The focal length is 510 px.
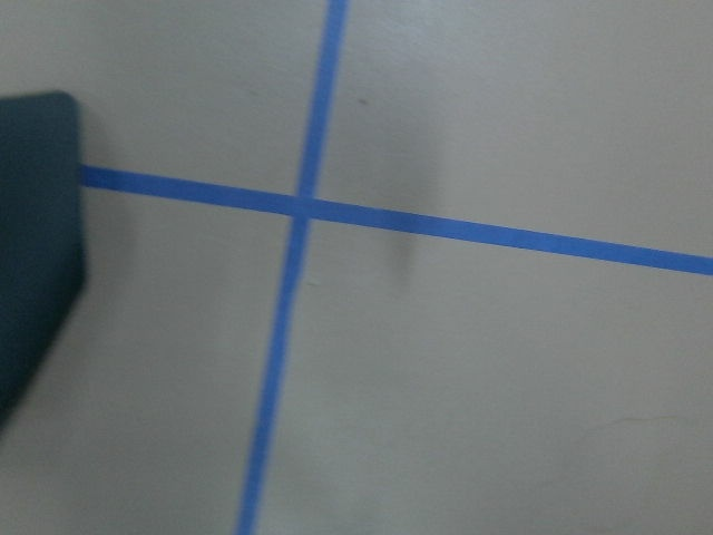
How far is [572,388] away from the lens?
0.946 ft

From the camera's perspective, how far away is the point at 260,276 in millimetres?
261

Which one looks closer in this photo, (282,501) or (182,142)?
(182,142)

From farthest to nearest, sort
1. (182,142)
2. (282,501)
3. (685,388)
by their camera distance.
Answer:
(685,388) → (282,501) → (182,142)

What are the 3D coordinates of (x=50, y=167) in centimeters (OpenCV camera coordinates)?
(-14.1, -4.5, 23.7)

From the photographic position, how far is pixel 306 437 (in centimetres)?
27.2

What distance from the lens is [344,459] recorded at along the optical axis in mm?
276

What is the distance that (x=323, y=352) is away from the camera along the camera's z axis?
0.882 ft

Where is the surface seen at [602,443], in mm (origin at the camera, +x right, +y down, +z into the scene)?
(141, 102, 294)

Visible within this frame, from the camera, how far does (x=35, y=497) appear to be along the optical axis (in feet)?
0.84

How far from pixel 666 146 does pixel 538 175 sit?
76 mm

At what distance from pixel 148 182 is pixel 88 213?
32 mm

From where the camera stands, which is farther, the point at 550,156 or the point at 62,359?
the point at 550,156

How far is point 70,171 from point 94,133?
0.02 metres

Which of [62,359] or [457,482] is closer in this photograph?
[62,359]

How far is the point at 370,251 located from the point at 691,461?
9.06 inches

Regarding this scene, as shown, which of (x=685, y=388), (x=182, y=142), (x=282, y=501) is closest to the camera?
(x=182, y=142)

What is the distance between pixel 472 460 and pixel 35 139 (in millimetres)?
273

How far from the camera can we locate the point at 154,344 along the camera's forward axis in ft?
0.85

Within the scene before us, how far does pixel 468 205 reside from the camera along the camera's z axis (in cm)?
27.1

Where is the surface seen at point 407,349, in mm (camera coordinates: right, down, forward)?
(27, 45, 274)

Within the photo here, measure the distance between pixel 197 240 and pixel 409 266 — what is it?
109 millimetres

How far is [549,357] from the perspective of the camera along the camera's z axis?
28.5 cm
